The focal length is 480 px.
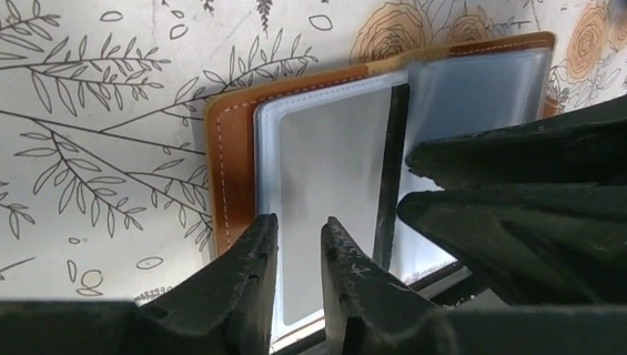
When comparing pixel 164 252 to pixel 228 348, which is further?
pixel 164 252

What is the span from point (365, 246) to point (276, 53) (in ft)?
0.28

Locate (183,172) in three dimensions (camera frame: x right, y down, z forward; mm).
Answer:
(-38, -1, 138)

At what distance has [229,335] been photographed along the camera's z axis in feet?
0.21

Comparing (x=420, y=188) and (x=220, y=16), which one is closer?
(x=220, y=16)

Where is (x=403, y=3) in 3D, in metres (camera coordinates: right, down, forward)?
(0.031, -0.060, 0.164)

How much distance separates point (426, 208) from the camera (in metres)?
0.16

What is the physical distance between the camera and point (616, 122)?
0.15 m

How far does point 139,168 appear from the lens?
129 mm

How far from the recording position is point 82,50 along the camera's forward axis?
0.358 feet

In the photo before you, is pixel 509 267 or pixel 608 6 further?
pixel 608 6

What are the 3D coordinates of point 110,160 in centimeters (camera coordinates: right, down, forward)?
(-5.3, -0.5, 12.3)

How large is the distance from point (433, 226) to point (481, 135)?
0.129ft

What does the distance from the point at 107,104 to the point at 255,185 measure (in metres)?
0.05

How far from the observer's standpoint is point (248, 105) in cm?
13.5

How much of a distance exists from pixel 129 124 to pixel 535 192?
0.12 metres

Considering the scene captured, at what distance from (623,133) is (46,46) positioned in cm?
16.9

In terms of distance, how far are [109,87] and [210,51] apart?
0.03m

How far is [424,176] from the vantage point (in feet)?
0.63

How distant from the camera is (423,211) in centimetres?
16.2

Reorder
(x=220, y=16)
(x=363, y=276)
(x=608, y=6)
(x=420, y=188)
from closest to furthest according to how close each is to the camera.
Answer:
(x=363, y=276)
(x=220, y=16)
(x=420, y=188)
(x=608, y=6)

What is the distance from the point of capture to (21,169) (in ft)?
0.36

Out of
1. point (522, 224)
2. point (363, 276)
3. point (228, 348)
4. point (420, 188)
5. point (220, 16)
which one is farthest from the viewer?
point (420, 188)
